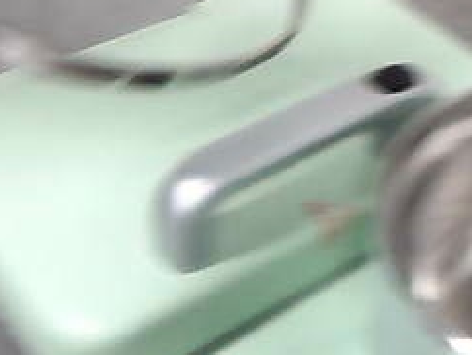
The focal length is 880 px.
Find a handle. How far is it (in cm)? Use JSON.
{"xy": [383, 98], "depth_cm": 35.9}
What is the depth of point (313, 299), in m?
0.375
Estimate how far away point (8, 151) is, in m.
0.384
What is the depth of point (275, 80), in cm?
42.5
